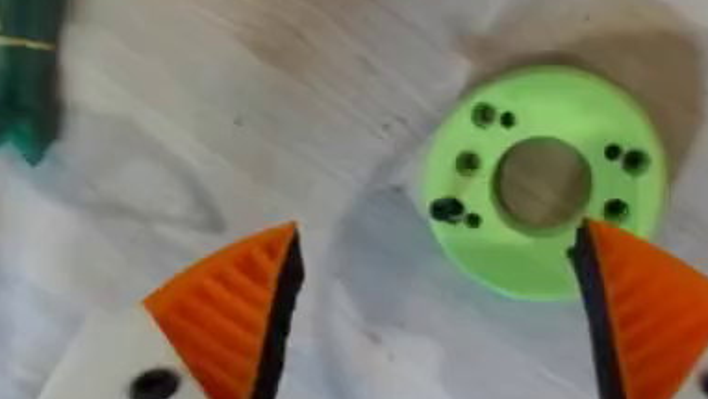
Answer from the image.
The spot at pixel (x=106, y=255) from the vegetable @ (x=19, y=43), distance, in inches? Format: JSON
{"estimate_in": 3.9}

The spot at pixel (x=23, y=297) from the disc @ (x=545, y=203), distance, in inches? Format: JSON
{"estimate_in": 10.0}

The spot at pixel (x=675, y=119) from the spot at pixel (x=601, y=192), distance, in inches? Format: JSON
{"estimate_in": 1.7}

The spot at pixel (x=2, y=357) from the spot at pixel (x=65, y=301), distance, in inches? Format: JSON
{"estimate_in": 2.0}

Give me the range from the camera to the disc @ (x=545, y=203). I need it in inches. Format: JSON
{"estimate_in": 10.4}

